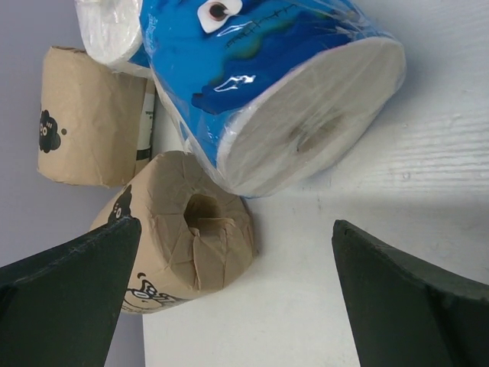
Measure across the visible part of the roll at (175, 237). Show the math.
Physical size ≈ 9.9 cm
Endpoints: (148, 164), (198, 296)
Size in pixels = √((198 − 148)² + (296 − 164)²) = 141 px
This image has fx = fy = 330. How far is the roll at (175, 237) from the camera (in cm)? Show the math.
Depth = focal length × physical size / size in pixels = 330 × 9.9 / 141 = 23.2 cm
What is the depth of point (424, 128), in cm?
18.9
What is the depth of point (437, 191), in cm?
18.6
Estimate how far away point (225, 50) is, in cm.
13.8
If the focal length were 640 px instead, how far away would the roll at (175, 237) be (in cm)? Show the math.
Depth = focal length × physical size / size in pixels = 640 × 9.9 / 141 = 44.9 cm
